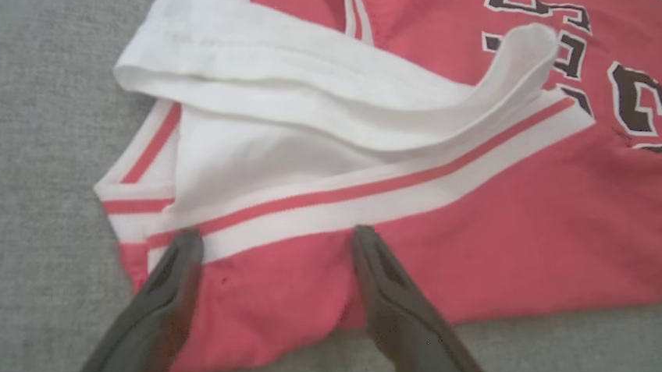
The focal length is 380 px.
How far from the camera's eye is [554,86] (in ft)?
0.625

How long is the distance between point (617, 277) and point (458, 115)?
0.090m

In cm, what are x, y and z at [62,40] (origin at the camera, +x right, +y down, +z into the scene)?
(-7.7, -4.3, 10.1)

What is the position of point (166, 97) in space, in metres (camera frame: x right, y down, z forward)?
(-0.046, -0.025, 0.102)

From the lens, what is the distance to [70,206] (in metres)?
0.086

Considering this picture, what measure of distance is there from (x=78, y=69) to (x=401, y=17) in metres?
0.123

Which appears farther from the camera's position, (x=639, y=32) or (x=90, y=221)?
(x=639, y=32)

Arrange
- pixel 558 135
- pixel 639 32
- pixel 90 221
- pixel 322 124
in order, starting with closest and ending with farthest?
pixel 90 221 → pixel 322 124 → pixel 558 135 → pixel 639 32

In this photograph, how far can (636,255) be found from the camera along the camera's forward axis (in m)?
0.156

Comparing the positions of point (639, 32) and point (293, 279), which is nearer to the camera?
point (293, 279)

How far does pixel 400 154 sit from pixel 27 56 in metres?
0.111

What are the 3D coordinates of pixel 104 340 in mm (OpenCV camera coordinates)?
(-41, 28, 63)

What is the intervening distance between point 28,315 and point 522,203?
0.150 meters

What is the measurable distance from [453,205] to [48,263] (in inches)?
4.59

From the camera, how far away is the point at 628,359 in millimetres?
157

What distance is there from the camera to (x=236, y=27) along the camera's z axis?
115 millimetres

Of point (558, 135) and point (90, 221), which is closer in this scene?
point (90, 221)

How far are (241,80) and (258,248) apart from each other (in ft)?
0.160

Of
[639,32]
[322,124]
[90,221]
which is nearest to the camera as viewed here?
[90,221]

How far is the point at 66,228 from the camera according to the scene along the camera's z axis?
8.4 centimetres

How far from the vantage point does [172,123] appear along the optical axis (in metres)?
0.104

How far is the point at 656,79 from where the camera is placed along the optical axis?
0.775ft

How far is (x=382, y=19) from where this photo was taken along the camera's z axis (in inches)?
6.21
